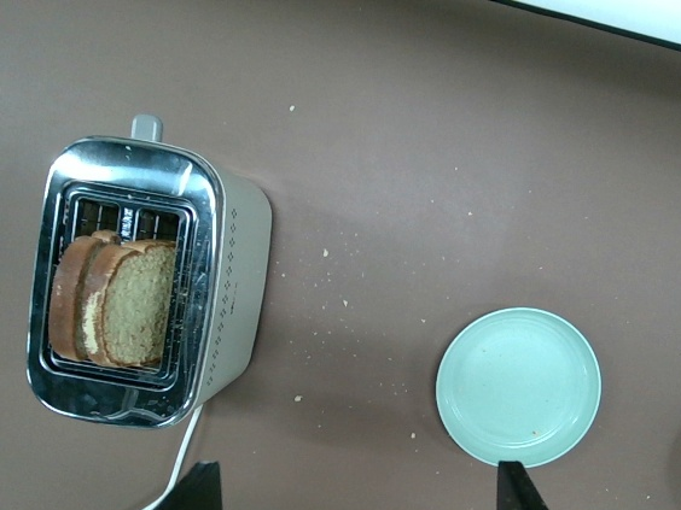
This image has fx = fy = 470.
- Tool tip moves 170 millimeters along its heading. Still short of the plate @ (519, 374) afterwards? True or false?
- true
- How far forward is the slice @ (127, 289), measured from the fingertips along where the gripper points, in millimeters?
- about 208 millimeters
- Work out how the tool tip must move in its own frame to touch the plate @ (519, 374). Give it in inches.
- 6.7 inches right / 2.8 inches down / 16.0 inches forward
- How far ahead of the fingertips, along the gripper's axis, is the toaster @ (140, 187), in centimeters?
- about 23.5 centimeters
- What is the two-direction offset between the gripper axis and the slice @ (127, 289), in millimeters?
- 198 millimeters left / 48 millimeters up
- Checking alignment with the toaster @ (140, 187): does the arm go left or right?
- left
